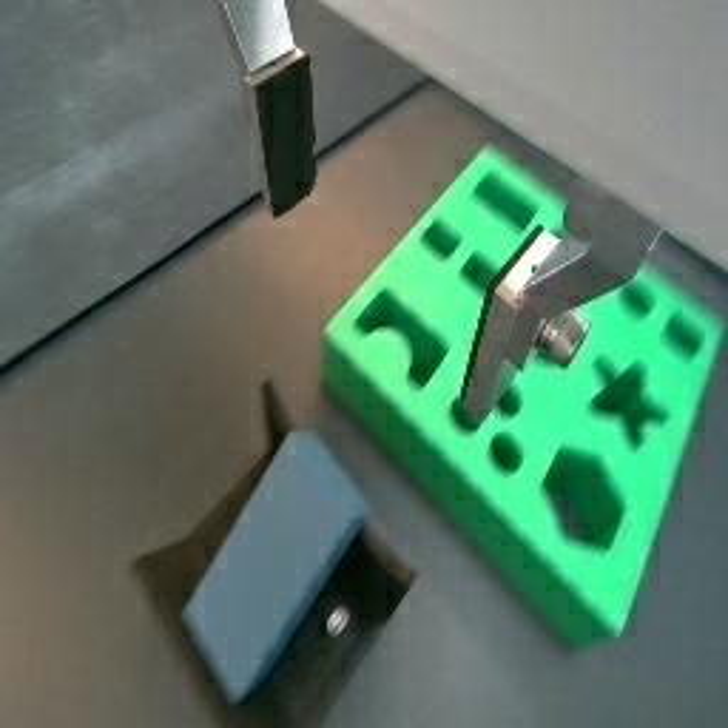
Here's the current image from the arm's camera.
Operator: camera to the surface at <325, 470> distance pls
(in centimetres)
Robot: 23.4 cm
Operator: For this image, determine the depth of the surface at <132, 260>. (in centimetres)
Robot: 36.7 cm
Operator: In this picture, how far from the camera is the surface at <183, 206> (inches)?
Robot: 15.2 in
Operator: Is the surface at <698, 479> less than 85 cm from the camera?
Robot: yes
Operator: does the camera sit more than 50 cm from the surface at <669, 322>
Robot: no
